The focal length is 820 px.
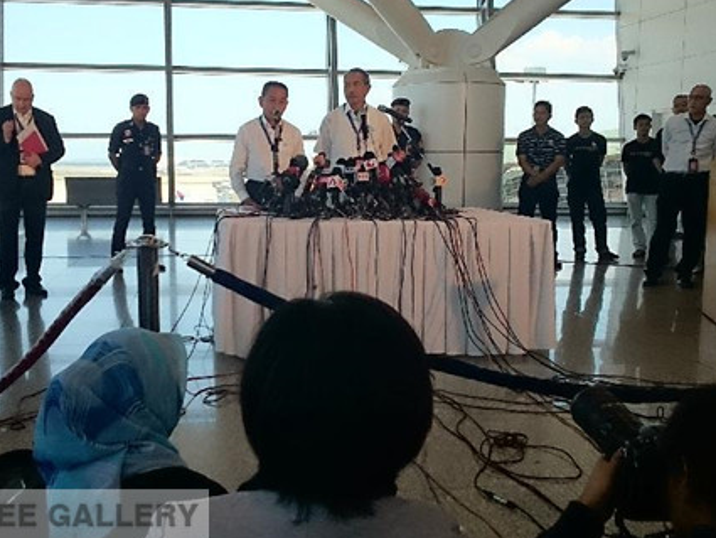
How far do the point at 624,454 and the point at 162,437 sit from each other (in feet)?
2.35

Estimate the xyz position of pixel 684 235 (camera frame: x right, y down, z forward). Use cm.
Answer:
(249, -26, 647)

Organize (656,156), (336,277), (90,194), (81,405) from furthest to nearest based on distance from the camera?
(90,194), (656,156), (336,277), (81,405)

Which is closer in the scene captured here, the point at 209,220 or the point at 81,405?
the point at 81,405

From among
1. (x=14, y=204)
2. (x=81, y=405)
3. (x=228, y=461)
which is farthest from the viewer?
(x=14, y=204)

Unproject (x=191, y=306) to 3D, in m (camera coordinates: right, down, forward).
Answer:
(-1.12, 0.25, 5.47)

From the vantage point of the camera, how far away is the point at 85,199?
34.3 ft

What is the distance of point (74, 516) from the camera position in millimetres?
1184

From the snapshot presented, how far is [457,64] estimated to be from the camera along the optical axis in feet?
23.8

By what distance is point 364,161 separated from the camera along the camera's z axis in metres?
4.12

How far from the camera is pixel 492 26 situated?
7.17 meters

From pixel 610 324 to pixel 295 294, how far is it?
2158 mm

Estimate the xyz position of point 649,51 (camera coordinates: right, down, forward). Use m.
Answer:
(4.21, -3.15, 12.24)

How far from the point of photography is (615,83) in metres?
12.9

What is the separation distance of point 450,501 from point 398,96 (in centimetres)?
543

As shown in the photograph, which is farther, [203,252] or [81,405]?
[203,252]

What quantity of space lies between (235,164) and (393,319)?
4168 millimetres

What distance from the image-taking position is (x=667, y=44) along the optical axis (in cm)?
1185

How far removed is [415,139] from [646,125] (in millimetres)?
3523

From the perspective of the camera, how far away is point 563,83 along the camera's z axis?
12.6 metres

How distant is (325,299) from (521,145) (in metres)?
7.09

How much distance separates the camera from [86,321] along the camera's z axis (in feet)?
16.1

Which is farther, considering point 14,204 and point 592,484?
point 14,204
